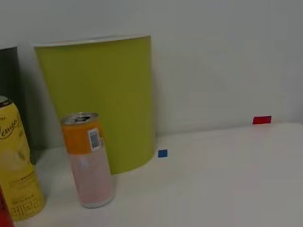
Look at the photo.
Query: Width across the orange can seen at column 89, row 158, please. Measure in centimetres. Digits only.
Result: 5.0
Query: From end to end, how long is the orange can seen at column 89, row 158 in centimetres? Digits only.
Result: 13.9
Query: How far into the scene is the orange can seen at column 89, row 158, counting from the camera in centimetres? Digits only.
Result: 44.1
